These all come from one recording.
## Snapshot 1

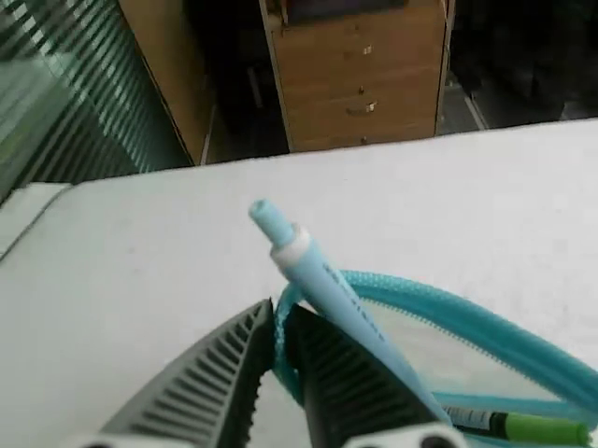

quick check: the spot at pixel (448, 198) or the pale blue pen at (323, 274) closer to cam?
pale blue pen at (323, 274)
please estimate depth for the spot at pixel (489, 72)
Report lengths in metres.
1.744
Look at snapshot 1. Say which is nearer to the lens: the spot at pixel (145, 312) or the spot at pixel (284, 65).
spot at pixel (145, 312)
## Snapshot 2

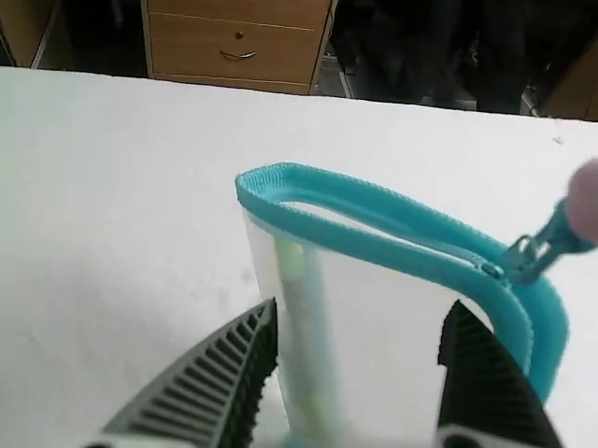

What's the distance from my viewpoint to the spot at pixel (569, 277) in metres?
0.403
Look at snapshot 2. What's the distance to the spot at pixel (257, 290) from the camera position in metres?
0.332
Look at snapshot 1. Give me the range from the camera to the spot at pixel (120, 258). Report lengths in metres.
0.462
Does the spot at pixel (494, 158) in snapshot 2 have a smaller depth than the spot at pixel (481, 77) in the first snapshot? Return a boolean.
True
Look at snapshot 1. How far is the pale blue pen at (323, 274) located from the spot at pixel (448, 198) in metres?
0.386
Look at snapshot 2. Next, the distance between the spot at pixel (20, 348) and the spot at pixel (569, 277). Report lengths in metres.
0.458
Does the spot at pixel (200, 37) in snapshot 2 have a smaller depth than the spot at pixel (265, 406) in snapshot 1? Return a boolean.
False
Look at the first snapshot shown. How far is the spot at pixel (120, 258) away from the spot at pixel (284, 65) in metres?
0.886
